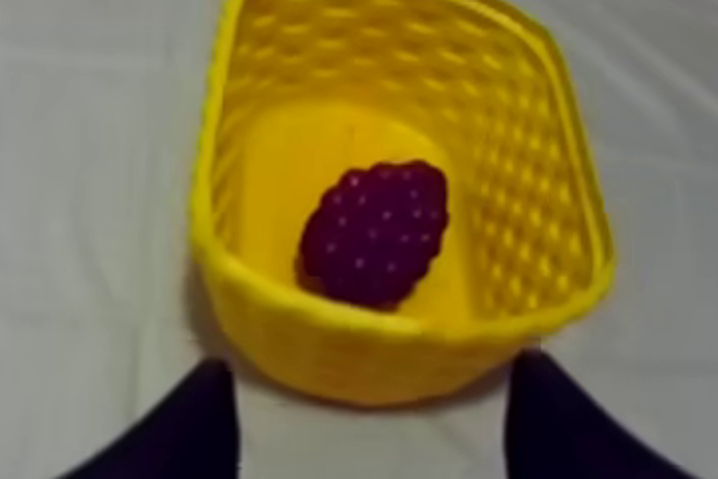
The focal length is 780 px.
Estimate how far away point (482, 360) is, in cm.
31.0
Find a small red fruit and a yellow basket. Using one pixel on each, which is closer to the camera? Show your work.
Small red fruit: at (370, 245), depth ≈ 37.0 cm
Yellow basket: at (384, 66), depth ≈ 44.5 cm
Depths: 37.0 < 44.5
Closer: small red fruit
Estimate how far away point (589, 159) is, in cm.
35.7
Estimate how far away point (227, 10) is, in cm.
33.1
